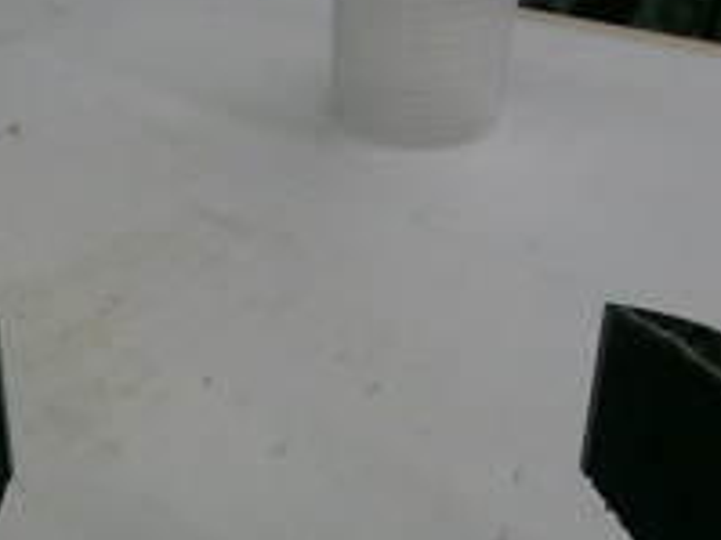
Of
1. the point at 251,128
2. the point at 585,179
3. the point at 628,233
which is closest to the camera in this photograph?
the point at 628,233

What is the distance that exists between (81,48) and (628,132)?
0.902ft

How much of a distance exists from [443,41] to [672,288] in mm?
117

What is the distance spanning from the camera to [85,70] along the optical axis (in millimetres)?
391

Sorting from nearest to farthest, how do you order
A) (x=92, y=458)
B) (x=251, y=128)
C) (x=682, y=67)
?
(x=92, y=458), (x=251, y=128), (x=682, y=67)

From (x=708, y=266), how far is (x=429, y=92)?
0.113 m

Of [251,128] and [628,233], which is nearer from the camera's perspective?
[628,233]

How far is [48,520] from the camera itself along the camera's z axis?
170 millimetres

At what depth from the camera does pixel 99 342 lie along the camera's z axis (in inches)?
8.71

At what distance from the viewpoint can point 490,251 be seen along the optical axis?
0.868 feet

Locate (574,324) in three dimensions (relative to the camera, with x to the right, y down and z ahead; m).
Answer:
(0.059, 0.016, 0.236)

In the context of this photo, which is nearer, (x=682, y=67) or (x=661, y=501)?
(x=661, y=501)

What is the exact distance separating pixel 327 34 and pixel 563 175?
17.7 cm

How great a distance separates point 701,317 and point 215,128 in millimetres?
198

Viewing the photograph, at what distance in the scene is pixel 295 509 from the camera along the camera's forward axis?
17.7cm

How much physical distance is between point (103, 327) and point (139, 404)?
0.036 metres

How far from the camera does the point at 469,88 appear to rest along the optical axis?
315 mm

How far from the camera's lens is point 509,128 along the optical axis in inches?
13.30

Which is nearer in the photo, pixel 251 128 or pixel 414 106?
pixel 414 106

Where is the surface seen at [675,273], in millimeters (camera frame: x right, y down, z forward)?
(93, 2, 259)

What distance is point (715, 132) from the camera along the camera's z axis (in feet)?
1.104

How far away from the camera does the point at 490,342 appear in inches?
9.01

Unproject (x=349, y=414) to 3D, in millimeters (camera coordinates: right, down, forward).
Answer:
(-3, 37, 202)
